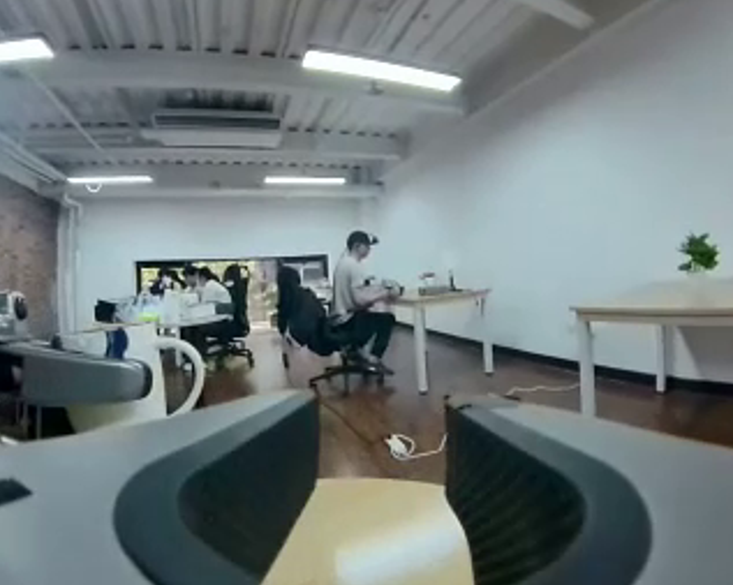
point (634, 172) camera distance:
77 inches
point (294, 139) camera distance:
172 inches
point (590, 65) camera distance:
79 inches
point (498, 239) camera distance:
133 inches
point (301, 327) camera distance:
103 inches
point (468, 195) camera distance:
144 inches
